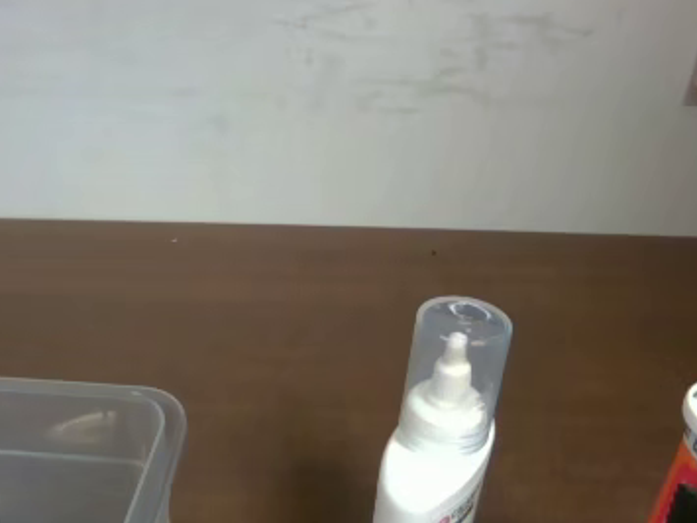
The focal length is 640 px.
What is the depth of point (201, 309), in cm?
48.6
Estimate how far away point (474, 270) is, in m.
0.550
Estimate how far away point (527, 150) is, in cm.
58.7
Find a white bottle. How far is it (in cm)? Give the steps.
Position in the image: (438, 449)
Edge pixels: (381, 466), (478, 490)
Size in the image = √((478 − 381)² + (490 − 466)²) = 100 px
True size ≈ 3.4 cm
Distance from the camera = focal length × true size ÷ size in the image = 640 × 3.4 ÷ 100 = 21.8 cm
